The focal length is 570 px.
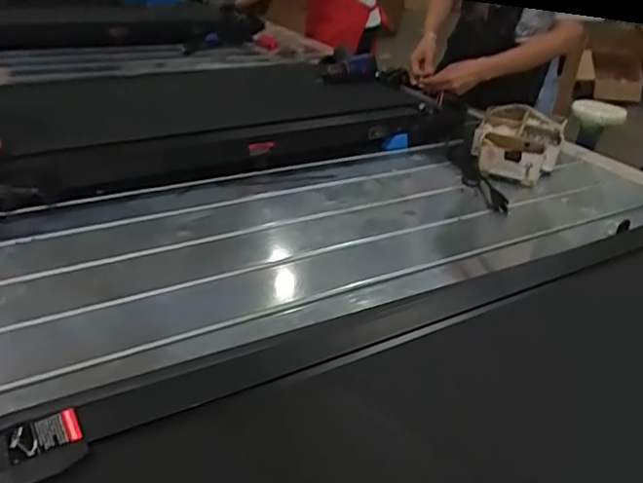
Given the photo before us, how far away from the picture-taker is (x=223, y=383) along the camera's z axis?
50.6 cm

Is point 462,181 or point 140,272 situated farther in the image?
point 462,181

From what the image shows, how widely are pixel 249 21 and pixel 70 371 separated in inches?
78.14

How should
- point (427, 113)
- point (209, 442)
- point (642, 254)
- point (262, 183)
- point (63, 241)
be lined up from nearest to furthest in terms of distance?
point (209, 442)
point (642, 254)
point (63, 241)
point (262, 183)
point (427, 113)

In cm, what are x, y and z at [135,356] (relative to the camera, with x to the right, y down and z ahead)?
(-20.8, 12.9, 64.2)

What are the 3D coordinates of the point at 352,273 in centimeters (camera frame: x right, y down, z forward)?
(4.9, 5.0, 91.1)

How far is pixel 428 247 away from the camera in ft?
3.231

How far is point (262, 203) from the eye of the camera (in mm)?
1032

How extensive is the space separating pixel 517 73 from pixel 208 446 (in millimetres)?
1346

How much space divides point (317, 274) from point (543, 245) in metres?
0.394

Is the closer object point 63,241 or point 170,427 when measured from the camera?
point 170,427

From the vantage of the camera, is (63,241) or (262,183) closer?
(63,241)

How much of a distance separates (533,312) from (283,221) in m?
0.480

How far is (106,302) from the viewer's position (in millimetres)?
718

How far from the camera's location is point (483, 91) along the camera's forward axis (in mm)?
1453

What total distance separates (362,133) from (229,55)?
1.127 m

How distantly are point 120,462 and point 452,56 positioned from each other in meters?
1.567

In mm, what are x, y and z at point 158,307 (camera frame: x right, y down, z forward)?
(-221, 89, 777)

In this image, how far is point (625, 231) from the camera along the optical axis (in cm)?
84.8

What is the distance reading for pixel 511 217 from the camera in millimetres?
1048

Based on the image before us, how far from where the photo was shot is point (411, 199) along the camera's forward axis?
1094 millimetres

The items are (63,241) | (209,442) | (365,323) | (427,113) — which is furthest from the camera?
(427,113)

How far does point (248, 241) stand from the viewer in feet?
3.122
